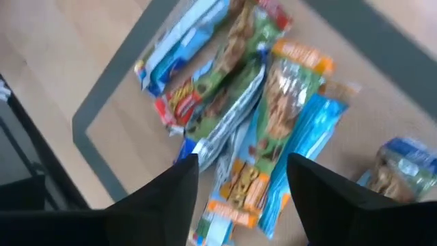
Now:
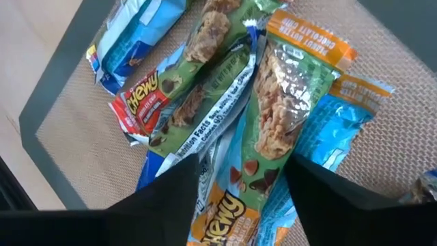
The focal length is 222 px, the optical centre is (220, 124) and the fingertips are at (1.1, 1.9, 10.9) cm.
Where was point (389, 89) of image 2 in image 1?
[357, 88]
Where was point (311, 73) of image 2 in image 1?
[304, 79]
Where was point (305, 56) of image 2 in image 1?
[300, 68]
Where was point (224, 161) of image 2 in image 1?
[243, 141]
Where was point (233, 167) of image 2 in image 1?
[250, 145]
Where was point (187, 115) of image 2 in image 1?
[216, 109]
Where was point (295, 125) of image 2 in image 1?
[293, 115]
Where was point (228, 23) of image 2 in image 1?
[245, 45]
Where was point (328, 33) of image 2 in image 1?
[315, 52]
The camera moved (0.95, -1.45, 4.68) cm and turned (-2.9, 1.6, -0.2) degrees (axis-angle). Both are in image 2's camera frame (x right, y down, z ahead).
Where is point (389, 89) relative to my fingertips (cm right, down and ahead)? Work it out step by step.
Match in image 1: (357, 88)
Lens distortion: small
Without the rotation = (357, 88) rotated by (2.9, -1.6, 0.2) degrees = (350, 78)
Parallax in x = 350 − 389 = -39 px
Pixels from centre = 350 − 220 = 130 px
Depth = (focal length × move right − pixels from centre × move ahead) ÷ parallax = (222 × 0.95 − 130 × 4.68) ÷ (-39) = (210.9 − 608.4) ÷ (-39) = -397.5 ÷ (-39) = 10.2 cm
Right of the camera = (x − centre x) × depth ÷ focal length = (389 − 220) × 10.2 ÷ 222 = 7.8 cm
Down from the camera = (y − centre y) × depth ÷ focal length = (89 − 124) × 10.2 ÷ 222 = -1.6 cm
From the fingertips = (right, down, depth) − fingertips = (7.8, -1.6, 10.2) − (1.1, 1.9, 10.9) = (6.7, -3.5, -0.7) cm
Between the fingers? no
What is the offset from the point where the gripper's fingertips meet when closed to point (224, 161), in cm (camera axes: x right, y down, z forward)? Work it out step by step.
Match in image 1: (243, 141)
Lens distortion: small
Without the rotation = (243, 141) rotated by (2.9, -1.6, 0.2) degrees = (237, 130)
Parallax in y = 130 − 161 = -31 px
Pixels from centre = 130 − 124 = 6 px
Depth = (focal length × move down − pixels from centre × move ahead) ÷ parallax = (222 × (-1.45) − 6 × 4.68) ÷ (-31) = (-321.9 − 28.08) ÷ (-31) = -349.98 ÷ (-31) = 11.3 cm
Right of the camera = (x − centre x) × depth ÷ focal length = (224 − 220) × 11.3 ÷ 222 = 0.2 cm
Down from the camera = (y − centre y) × depth ÷ focal length = (161 − 124) × 11.3 ÷ 222 = 1.9 cm
From the fingertips = (right, down, depth) − fingertips = (0.2, 1.9, 11.3) − (1.1, 1.9, 10.9) = (-0.9, 0.0, 0.4) cm
Between the fingers? yes
